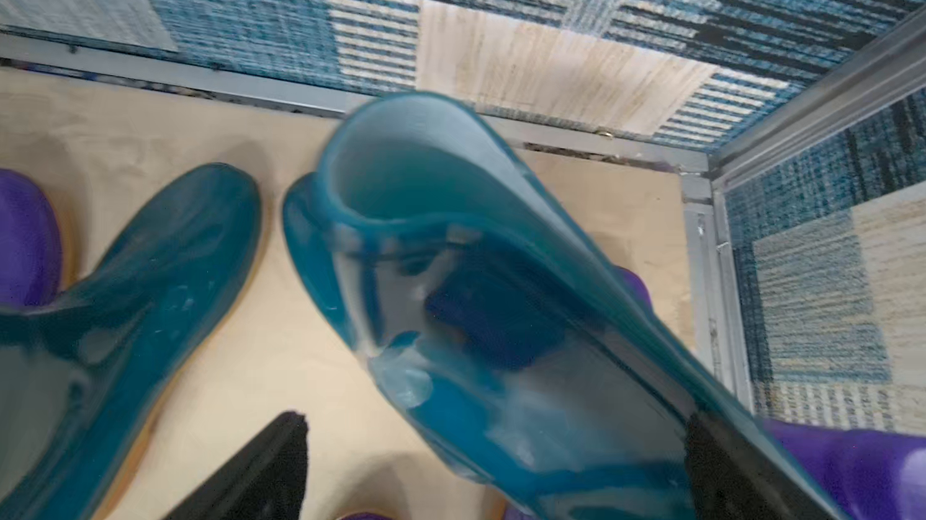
What lateral offset separates the back teal boot at (35, 385) from the gripper's fingertips? Use a full sentence.
Answer:
The arm's lateral step to align the jaws with the back teal boot at (35, 385) is 220mm left.
What is the depth gap between the gripper fingertips and the back teal boot at (35, 385), along the approach direction only? Use a full sentence.
Answer:
The along-axis distance from the fingertips to the back teal boot at (35, 385) works out to 76mm.
